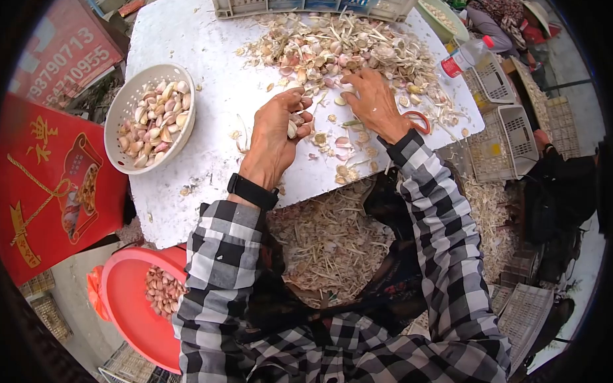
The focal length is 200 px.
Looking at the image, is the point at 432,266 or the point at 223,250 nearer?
the point at 223,250

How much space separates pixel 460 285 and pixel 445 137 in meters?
0.388

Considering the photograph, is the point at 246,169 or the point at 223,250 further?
the point at 246,169

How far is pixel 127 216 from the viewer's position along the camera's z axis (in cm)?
38.9

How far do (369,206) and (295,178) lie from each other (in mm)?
355

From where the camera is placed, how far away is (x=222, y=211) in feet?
0.694

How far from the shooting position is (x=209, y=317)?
0.555 feet

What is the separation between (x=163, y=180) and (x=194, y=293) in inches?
9.26

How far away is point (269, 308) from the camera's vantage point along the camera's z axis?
0.990 feet

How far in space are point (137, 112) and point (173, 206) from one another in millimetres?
192

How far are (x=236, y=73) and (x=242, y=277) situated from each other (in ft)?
1.194

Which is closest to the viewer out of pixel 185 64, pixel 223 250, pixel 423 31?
pixel 223 250

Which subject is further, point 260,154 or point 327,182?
point 327,182

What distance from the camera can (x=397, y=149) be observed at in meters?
0.268

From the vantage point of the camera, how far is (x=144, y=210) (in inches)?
11.85

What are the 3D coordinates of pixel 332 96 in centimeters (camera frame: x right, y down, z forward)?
(5.2, -18.6, 36.8)

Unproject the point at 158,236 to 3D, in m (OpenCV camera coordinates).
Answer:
(-0.278, 0.086, 0.304)

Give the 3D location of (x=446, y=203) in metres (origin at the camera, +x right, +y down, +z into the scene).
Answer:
(0.198, 0.018, 0.238)

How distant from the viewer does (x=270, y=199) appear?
23.5 cm

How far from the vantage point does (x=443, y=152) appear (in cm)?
78.3

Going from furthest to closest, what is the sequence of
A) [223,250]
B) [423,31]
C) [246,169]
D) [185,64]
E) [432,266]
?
[423,31] > [185,64] > [432,266] > [246,169] > [223,250]

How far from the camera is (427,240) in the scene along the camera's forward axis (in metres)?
0.272

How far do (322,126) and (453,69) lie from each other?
0.417 m
